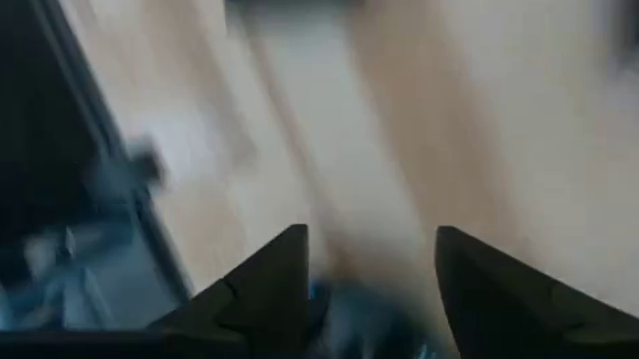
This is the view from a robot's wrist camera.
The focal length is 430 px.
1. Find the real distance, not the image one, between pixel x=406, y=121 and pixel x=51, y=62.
8.3 inches
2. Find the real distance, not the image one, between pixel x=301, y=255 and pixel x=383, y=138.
3.8 inches
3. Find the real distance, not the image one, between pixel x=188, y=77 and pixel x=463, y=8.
5.2 inches
